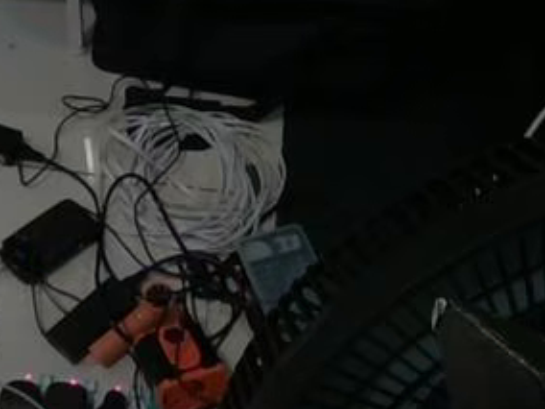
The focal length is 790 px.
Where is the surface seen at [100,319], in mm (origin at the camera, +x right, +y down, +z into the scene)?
(-198, 134, 894)

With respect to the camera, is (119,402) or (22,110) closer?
(119,402)

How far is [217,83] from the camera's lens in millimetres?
1096

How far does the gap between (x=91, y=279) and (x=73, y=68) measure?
35.2 centimetres

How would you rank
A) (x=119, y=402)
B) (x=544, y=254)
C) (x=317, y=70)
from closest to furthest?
(x=544, y=254)
(x=119, y=402)
(x=317, y=70)

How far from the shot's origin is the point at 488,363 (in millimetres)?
101

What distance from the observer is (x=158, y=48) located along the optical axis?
105.6cm

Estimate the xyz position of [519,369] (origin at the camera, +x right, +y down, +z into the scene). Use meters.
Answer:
(0.027, 0.019, 0.094)

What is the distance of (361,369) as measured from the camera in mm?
350

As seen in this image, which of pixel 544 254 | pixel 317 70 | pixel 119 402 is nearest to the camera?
pixel 544 254

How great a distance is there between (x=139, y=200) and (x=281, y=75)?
0.256 metres

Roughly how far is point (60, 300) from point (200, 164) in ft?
0.868

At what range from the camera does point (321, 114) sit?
3.700ft

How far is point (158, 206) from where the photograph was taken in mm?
1001

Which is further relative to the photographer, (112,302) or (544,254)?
(112,302)

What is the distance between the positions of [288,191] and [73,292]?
31.1 centimetres

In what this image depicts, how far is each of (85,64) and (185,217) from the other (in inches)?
11.92

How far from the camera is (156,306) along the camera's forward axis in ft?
2.946

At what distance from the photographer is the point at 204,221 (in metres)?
0.997

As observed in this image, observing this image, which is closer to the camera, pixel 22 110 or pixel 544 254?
pixel 544 254

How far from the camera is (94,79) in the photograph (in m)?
1.113

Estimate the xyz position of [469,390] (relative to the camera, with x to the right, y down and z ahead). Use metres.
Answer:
(0.025, 0.024, 0.105)

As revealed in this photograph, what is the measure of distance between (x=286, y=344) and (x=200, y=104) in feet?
2.569
